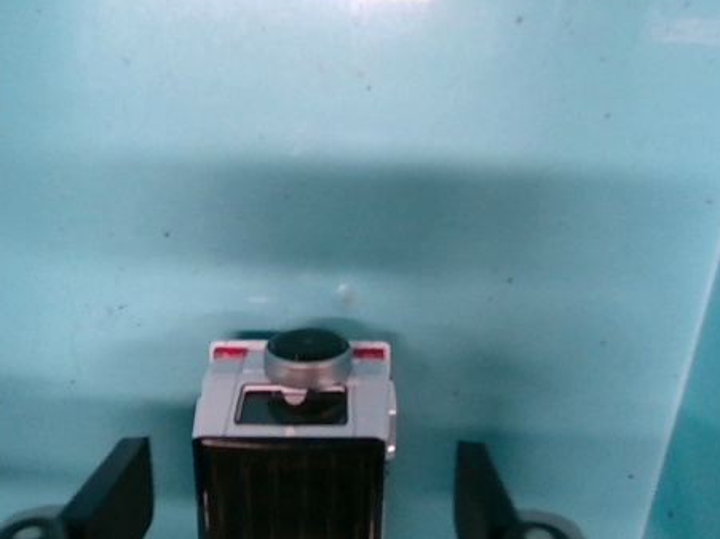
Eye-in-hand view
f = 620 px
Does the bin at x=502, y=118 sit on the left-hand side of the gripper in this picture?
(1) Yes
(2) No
2

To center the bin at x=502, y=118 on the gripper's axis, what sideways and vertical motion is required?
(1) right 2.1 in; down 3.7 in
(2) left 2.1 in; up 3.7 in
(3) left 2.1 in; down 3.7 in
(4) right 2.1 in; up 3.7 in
4

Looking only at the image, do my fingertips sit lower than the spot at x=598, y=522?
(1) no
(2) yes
1

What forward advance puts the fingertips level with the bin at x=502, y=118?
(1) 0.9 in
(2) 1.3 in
1

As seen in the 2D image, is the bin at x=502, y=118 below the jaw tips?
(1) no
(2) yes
1

